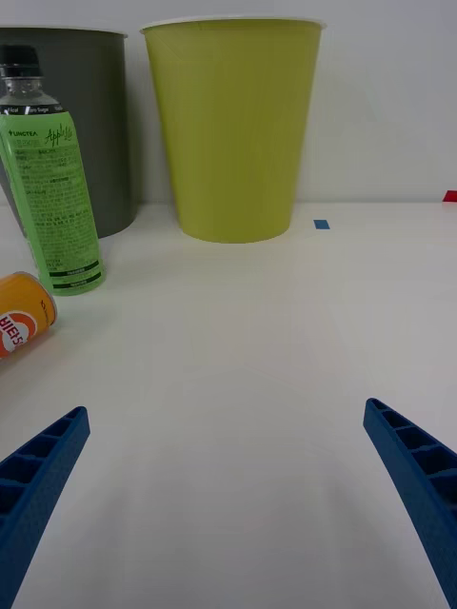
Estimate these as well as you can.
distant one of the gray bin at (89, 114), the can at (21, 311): the gray bin
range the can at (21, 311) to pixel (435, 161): 62 cm
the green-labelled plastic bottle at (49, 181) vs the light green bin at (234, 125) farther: the light green bin
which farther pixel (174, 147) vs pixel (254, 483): pixel (174, 147)
